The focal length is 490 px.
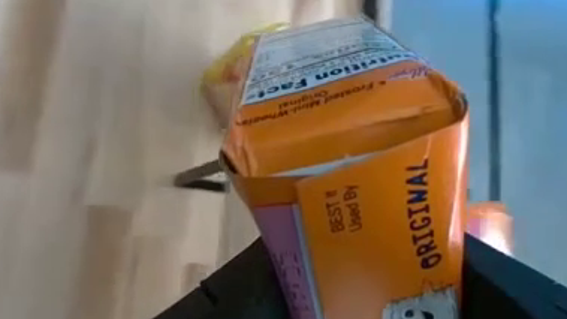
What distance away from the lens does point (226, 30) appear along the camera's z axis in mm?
519

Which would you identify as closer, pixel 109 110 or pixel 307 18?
pixel 109 110

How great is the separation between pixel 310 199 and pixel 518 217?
2182 mm

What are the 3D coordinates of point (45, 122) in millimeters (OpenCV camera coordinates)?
(-200, -32, 426)

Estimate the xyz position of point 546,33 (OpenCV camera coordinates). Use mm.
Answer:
(1320, -631, 2321)

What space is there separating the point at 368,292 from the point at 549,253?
2341 millimetres

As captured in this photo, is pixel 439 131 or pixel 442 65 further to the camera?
pixel 442 65

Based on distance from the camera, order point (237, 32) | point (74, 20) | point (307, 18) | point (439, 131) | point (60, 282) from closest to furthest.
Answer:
point (439, 131), point (60, 282), point (74, 20), point (237, 32), point (307, 18)

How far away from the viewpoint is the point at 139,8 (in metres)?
0.478

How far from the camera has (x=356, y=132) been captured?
7.2cm

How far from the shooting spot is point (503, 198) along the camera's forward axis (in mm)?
1966

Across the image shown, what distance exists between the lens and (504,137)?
2.031 metres

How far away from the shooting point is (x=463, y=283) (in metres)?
0.081

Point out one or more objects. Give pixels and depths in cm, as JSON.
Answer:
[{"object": "orange cereal box", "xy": [350, 232], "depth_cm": 7.2}]

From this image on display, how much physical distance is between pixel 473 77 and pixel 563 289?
210.7cm

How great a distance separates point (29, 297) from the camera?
1.321ft

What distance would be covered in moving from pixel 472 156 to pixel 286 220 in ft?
6.532

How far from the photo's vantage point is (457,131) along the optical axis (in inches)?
2.77
